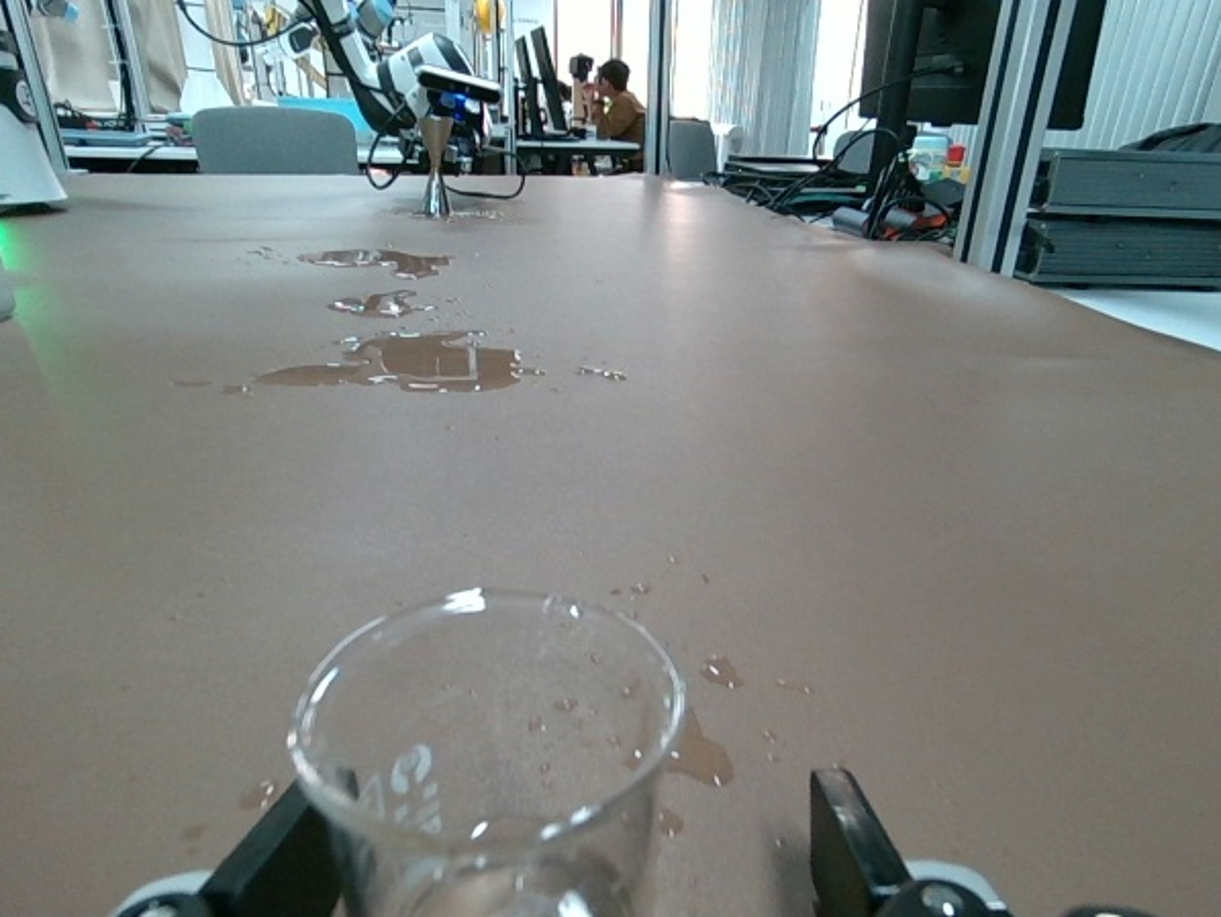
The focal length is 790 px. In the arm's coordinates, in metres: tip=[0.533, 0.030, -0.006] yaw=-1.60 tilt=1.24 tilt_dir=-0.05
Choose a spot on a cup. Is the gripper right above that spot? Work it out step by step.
Cup: at (480, 740)
Going straight down, the gripper lands at: (581, 790)
Error right in the picture ≈ -0.022 m
Error up in the picture ≈ 0.009 m
Picture right, in the arm's axes = (cos(yaw), sin(yaw)) = (cos(-1.60), sin(-1.60)) = (-0.029, -1.000)
Picture up, in the arm's axes = (-sin(yaw), cos(yaw)) = (1.000, -0.029)
Move = error right × picture right + error up × picture up = -0.022 × (-0.029, -1.000) + 0.009 × (1.000, -0.029) = (0.010, 0.022) m
Goal = tip + move = (0.533, 0.030) + (0.010, 0.022) = (0.543, 0.052) m
Distance to move = √(0.010² + 0.022²) = 0.024 m
Lined up (within 0.02 m)? 0.024 ≥ 0.02, so no
